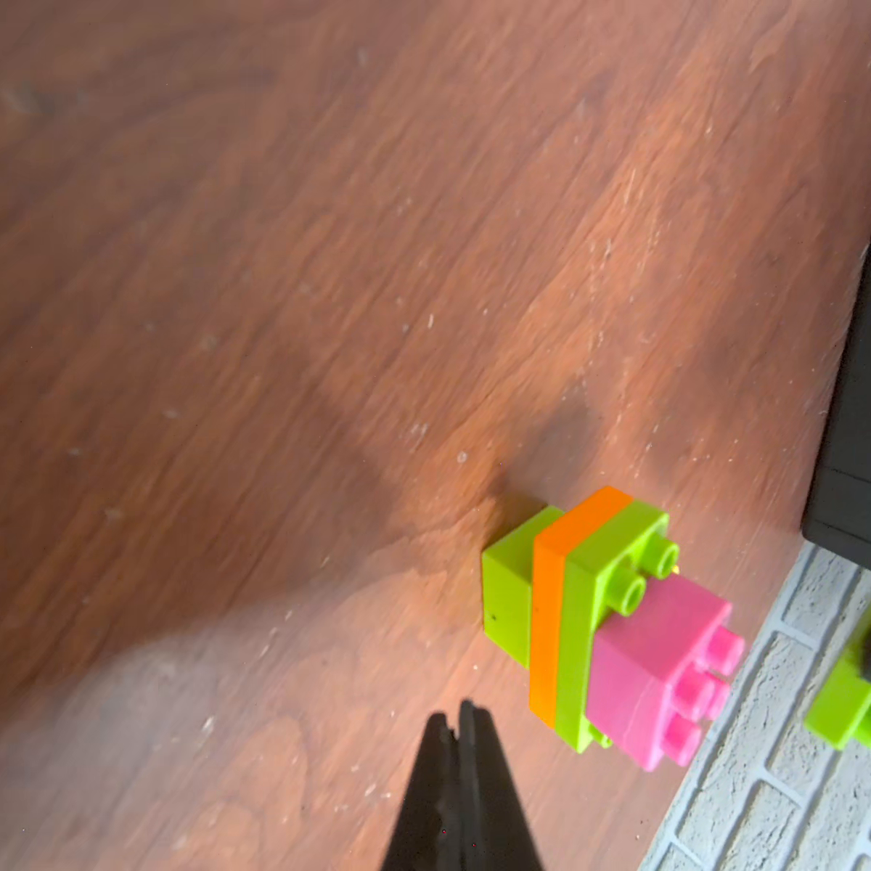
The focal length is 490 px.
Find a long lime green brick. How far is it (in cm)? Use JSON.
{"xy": [628, 551], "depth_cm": 12.4}
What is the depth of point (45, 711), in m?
0.08
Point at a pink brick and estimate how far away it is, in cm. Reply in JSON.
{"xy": [657, 651], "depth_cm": 11.7}
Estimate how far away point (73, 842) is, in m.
0.09
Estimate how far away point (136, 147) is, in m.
0.06
